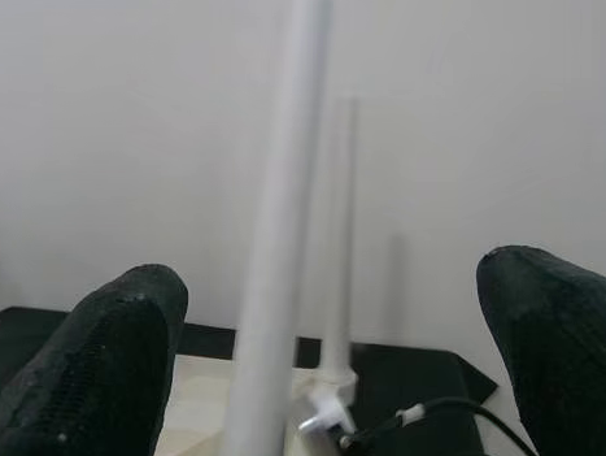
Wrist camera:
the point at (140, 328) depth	78 mm
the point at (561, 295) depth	76 mm
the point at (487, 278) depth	97 mm
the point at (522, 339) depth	83 mm
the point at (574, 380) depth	71 mm
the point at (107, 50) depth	817 mm
